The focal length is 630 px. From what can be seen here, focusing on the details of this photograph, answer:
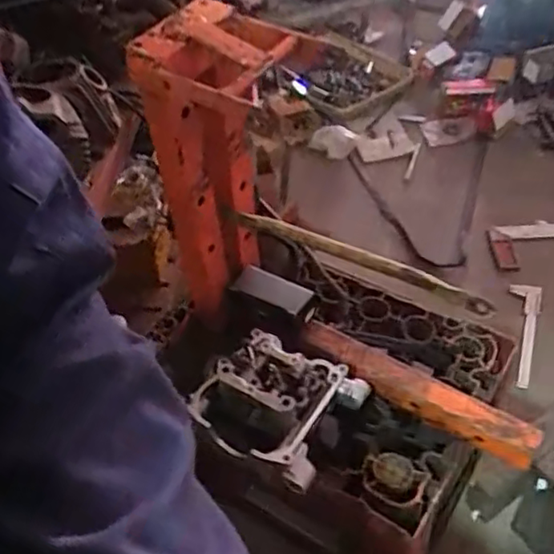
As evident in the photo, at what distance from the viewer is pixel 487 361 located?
783 millimetres

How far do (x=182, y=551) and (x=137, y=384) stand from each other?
0.09m

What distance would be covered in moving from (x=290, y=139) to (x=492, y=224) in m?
0.56

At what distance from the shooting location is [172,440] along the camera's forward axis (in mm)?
342

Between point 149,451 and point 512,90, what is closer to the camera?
point 149,451

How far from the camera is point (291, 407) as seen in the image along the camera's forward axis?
0.65m

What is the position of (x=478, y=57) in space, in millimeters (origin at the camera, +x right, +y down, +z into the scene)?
(555, -605, 1732)

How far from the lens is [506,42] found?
1.76 meters

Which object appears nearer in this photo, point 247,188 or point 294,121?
point 247,188

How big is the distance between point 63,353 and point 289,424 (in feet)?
1.22

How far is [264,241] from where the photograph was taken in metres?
0.94

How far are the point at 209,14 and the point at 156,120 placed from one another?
10.9 cm

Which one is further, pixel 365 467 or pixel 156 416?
pixel 365 467

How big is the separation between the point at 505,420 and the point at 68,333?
1.719ft

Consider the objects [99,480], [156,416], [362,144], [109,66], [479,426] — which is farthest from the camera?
[362,144]

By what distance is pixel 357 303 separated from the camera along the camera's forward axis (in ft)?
2.85

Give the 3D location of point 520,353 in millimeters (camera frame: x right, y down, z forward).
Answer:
(453, 142, 1164)

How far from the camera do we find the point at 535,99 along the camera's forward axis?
5.449 ft

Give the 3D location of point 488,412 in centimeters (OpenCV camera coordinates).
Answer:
(23.5, 15.1, 69.6)

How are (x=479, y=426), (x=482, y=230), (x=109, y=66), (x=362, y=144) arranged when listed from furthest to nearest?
(x=362, y=144) > (x=482, y=230) > (x=109, y=66) > (x=479, y=426)

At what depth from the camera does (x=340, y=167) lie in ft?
5.31

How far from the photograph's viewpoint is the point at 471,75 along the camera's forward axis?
66.96 inches

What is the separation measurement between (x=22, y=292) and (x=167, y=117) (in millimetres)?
322
